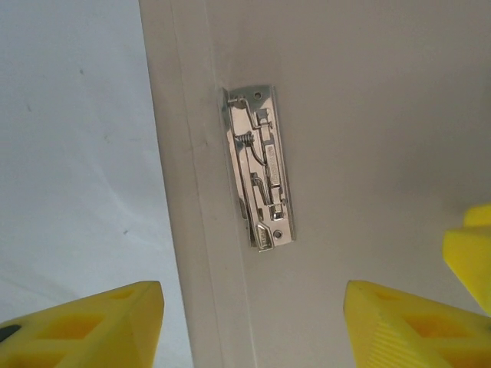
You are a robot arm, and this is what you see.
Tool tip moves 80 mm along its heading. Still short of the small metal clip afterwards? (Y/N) Y.
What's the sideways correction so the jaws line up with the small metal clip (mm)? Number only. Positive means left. -4
